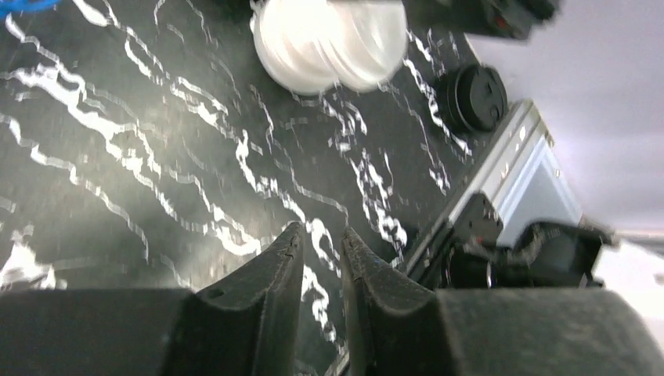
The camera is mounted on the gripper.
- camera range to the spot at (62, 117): 0.22 meters
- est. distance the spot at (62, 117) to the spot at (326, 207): 0.21 meters
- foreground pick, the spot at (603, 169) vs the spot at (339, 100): the spot at (339, 100)
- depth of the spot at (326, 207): 0.32 meters
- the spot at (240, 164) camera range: 0.28 meters
